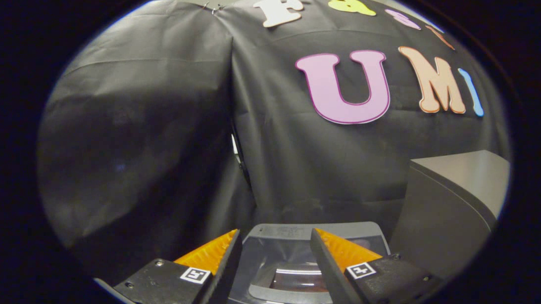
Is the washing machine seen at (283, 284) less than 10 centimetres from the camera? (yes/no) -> no
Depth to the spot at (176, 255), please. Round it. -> 26 centimetres
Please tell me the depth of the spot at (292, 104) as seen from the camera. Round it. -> 37 centimetres
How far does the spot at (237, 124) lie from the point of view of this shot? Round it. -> 42 centimetres
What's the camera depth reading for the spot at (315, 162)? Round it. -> 38 centimetres
